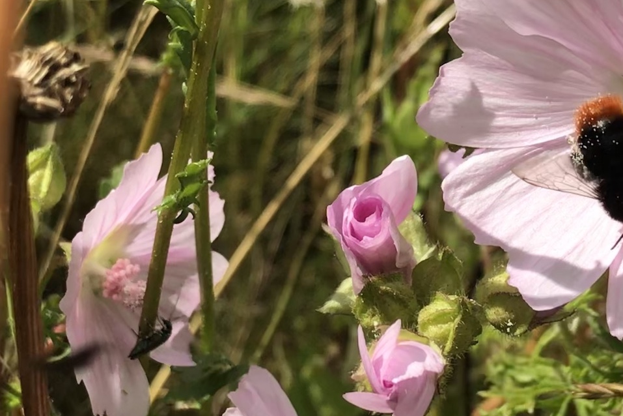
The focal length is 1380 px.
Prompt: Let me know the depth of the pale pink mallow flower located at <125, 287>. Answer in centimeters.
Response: 24.0 cm, roughly.

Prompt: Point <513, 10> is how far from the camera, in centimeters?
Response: Approximately 21.1 cm.

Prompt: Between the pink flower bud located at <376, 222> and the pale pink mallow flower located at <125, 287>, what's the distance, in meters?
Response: Roughly 0.052 m.

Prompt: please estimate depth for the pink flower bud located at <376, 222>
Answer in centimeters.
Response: Estimated at 21.5 cm.

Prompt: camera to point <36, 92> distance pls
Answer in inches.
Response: Maybe 7.4 in.

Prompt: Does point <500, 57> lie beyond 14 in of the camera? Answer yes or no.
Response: No.

